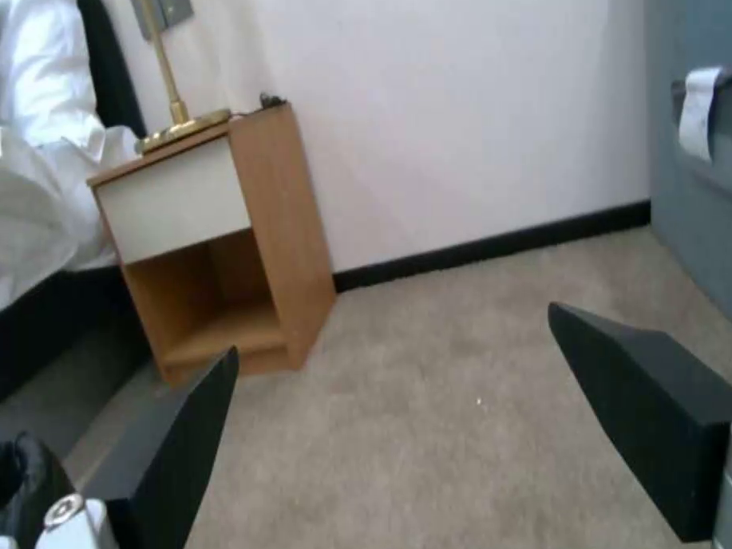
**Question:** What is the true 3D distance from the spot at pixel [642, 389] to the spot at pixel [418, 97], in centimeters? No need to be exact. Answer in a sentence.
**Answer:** A string stretched from the spot at pixel [642, 389] to the spot at pixel [418, 97] would measure 93 cm.

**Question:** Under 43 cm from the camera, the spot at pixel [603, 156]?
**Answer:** No.

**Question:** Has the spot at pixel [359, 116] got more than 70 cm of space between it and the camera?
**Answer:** Yes.

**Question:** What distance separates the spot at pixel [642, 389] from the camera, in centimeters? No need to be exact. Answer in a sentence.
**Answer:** The spot at pixel [642, 389] appears at a camera distance of 9 cm.

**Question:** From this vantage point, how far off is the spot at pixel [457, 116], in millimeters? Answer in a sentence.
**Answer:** The spot at pixel [457, 116] has a depth from the camera of 941 mm.

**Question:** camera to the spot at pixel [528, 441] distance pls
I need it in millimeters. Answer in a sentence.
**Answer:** Measured from the camera, the spot at pixel [528, 441] is 549 mm away.

